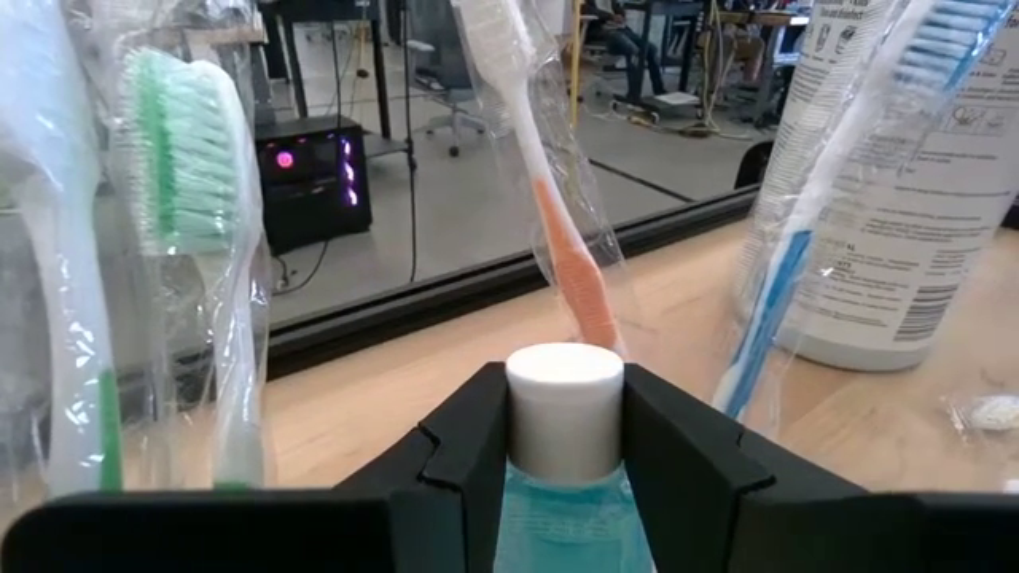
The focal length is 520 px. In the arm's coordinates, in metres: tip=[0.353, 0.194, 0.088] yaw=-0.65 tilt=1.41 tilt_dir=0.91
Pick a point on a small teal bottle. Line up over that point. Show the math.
Small teal bottle: pixel (570, 530)
Where the gripper would land: (561, 381)
Gap right in the picture ≈ 0.002 m
Gap up in the picture ≈ -0.020 m
Picture right, in the arm's axes = (cos(yaw), sin(yaw)) = (cos(-0.65), sin(-0.65)) = (0.796, -0.605)
Picture up, in the arm's axes = (-sin(yaw), cos(yaw)) = (0.605, 0.796)
Move = gap right × picture right + gap up × picture up = 0.002 × (0.796, -0.605) + (-0.020) × (0.605, 0.796) = (-0.011, -0.017) m
Goal = tip + move = (0.353, 0.194) + (-0.011, -0.017) = (0.342, 0.177) m
Distance to move = √((-0.011)² + (-0.017)²) = 0.02025 m
Lined up before the move (within 0.02 m)? 0.02025 ≥ 0.02, so no
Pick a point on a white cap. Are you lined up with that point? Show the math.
White cap: pixel (564, 374)
Where the gripper would land: (561, 381)
Gap right in the picture ≈ -0.001 m
Gap up in the picture ≈ -0.012 m
Picture right, in the arm's axes = (cos(yaw), sin(yaw)) = (cos(-0.65), sin(-0.65)) = (0.796, -0.605)
Picture up, in the arm's axes = (-sin(yaw), cos(yaw)) = (0.605, 0.796)
Move = gap right × picture right + gap up × picture up = -0.001 × (0.796, -0.605) + (-0.012) × (0.605, 0.796) = (-0.008, -0.009) m
Goal = tip + move = (0.353, 0.194) + (-0.008, -0.009) = (0.345, 0.185) m
Distance to move = √((-0.008)² + (-0.009)²) = 0.012 m
Lined up (within 0.02 m)? 0.012 < 0.02, so yes
